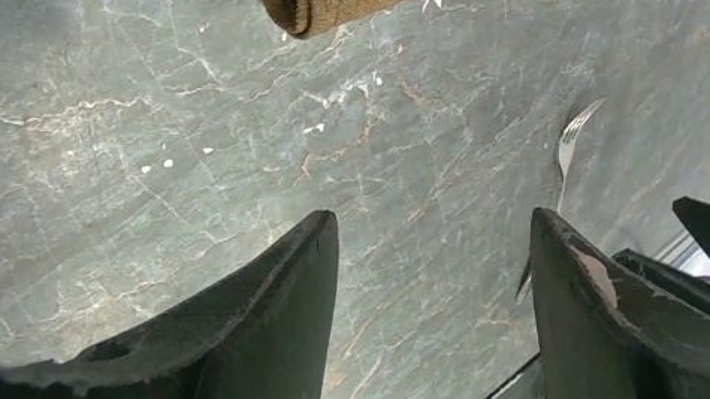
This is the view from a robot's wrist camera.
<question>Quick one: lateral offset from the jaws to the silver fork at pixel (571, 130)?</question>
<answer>Approximately 8.9 cm to the right.</answer>
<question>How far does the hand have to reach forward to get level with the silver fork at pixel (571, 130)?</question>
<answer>18.9 cm.</answer>
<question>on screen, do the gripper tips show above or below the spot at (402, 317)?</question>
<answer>In the picture, the gripper tips are above the spot at (402, 317).</answer>
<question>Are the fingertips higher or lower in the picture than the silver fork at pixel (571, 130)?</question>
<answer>In the picture, the fingertips appear lower than the silver fork at pixel (571, 130).</answer>
